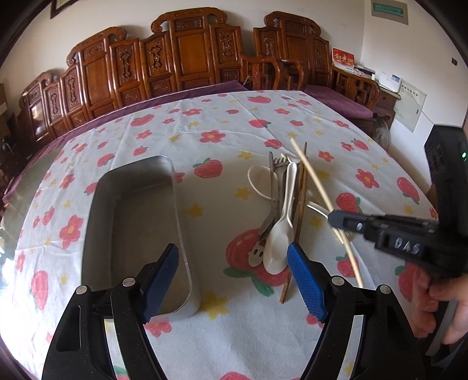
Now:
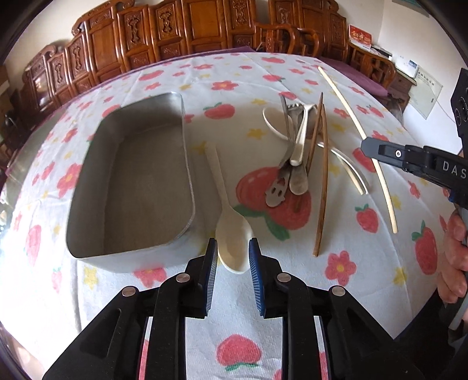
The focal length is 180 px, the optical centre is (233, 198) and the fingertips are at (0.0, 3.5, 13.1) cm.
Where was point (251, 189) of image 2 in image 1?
[239, 251]
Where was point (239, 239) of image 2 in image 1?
[230, 298]
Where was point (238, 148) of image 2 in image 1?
[226, 210]
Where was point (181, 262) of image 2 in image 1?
[183, 317]
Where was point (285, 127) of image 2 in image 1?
[269, 187]
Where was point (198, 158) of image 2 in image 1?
[191, 222]
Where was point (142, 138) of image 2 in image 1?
[138, 197]
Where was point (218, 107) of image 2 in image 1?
[207, 164]
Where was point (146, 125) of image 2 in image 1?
[141, 184]
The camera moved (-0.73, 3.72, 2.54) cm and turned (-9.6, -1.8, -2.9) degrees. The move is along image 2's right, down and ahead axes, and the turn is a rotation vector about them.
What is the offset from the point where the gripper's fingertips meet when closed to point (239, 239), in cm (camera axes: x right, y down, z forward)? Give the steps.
Same point in image 1: (230, 298)
Lens distortion: too large to triangulate
Depth ≈ 15.0 cm
Right of the camera = (x − centre x) × depth ÷ focal length = (239 − 233) × 15.0 ÷ 180 = 0.5 cm
Down from the camera = (y − centre y) × depth ÷ focal length = (239 − 198) × 15.0 ÷ 180 = 3.4 cm
Offset = (right, down, depth) − fingertips = (0.5, 3.4, 15.0) − (0.0, 3.5, 13.1) = (0.5, -0.1, 1.9) cm
Is that point where the fingertips would close? no
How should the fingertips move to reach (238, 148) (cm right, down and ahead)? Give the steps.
Same point in image 1: (226, 210)
Lens distortion: small
Corrected for the turn = (226, 210) rotated by (9.6, 1.8, 2.9) degrees = (232, 180)
Parallax in y = 180 − 148 = 32 px
Pixels from centre = 180 − 198 = -18 px
Depth = (focal length × move down − pixels from centre × move ahead) ÷ parallax = (180 × 3.72 − (-18) × 2.54) ÷ 32 = (669.6 − (-45.72)) ÷ 32 = 715.32 ÷ 32 = 22.4 cm
Right of the camera ≈ 0.6 cm
Down from the camera ≈ -6.5 cm
Offset = (right, down, depth) − fingertips = (0.6, -6.5, 22.4) − (0.0, 3.5, 13.1) = (0.6, -10.0, 9.3) cm
Is that point where the fingertips would close? no
